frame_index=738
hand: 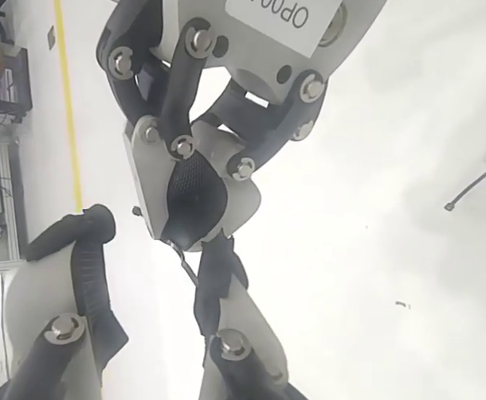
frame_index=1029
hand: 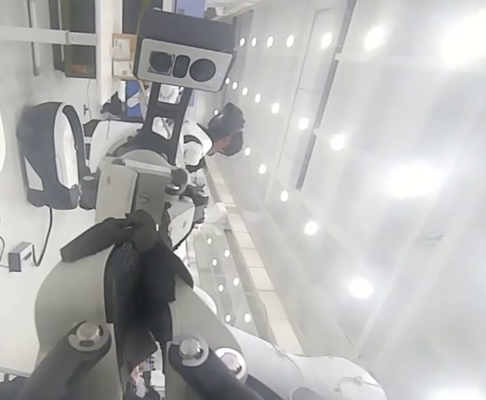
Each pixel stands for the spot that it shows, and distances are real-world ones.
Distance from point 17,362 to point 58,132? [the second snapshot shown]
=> 154.4 centimetres
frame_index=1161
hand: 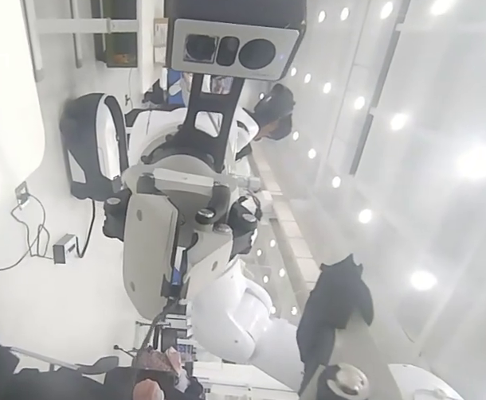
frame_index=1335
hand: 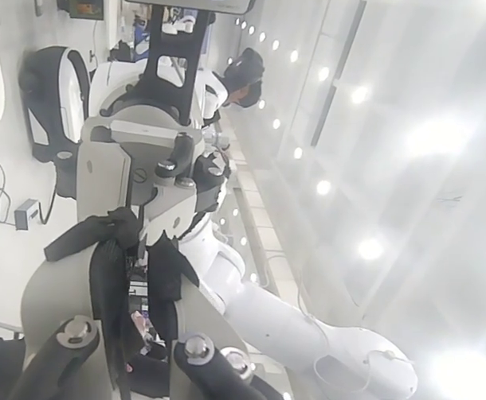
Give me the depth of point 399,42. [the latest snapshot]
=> 552.7 centimetres
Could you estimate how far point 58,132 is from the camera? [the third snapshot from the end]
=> 208.8 centimetres
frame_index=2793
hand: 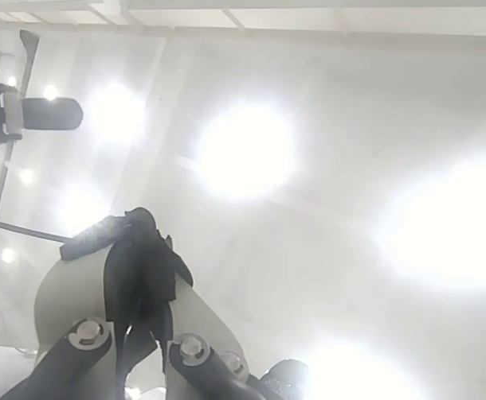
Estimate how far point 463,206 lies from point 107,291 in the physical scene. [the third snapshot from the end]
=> 415.7 centimetres
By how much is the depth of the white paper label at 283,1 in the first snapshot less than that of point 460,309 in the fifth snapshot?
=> 417.2 centimetres
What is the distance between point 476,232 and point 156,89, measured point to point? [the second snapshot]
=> 472.2 centimetres
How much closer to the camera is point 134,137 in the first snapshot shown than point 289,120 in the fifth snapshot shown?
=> 474.2 centimetres
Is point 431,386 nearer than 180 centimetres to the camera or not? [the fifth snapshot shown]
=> no
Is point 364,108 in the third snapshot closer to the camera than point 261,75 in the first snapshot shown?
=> no
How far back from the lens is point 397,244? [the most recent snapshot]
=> 443.6 centimetres
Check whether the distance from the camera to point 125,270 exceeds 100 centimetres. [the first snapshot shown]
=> yes
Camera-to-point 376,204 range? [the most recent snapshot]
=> 451.5 centimetres
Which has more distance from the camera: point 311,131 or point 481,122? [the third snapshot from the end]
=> point 311,131
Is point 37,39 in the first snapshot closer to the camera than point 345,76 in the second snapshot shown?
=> yes
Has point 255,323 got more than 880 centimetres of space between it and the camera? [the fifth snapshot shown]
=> no
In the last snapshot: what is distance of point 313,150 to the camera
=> 475.4 centimetres
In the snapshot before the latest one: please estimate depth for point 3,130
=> 176.5 centimetres
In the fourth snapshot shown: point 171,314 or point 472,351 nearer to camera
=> point 171,314
